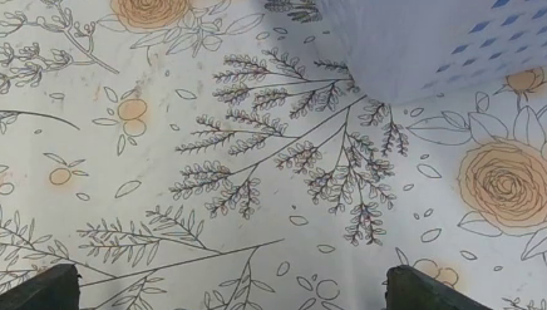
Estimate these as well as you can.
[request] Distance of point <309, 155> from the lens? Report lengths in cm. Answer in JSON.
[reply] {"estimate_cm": 22.4}
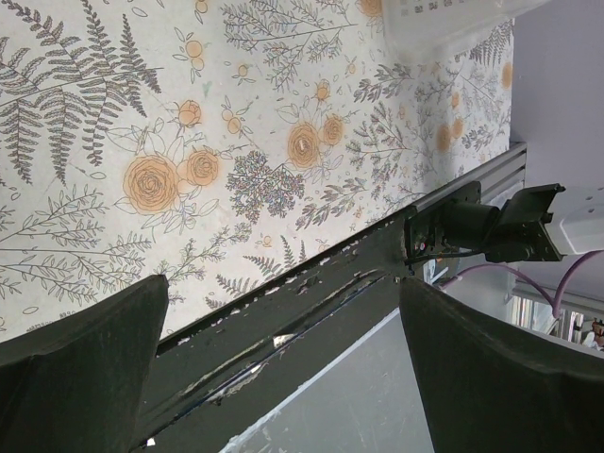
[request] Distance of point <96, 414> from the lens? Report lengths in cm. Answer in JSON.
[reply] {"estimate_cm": 9.4}
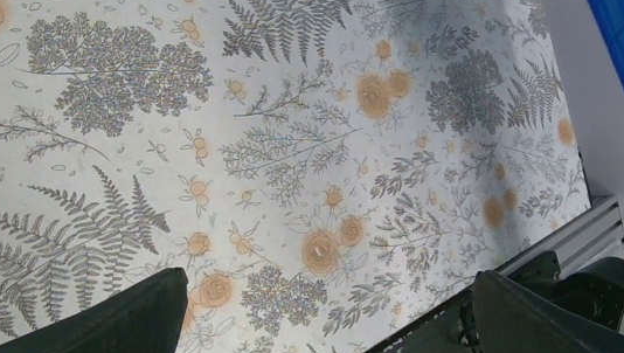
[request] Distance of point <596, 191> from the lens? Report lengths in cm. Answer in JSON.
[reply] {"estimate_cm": 80.4}
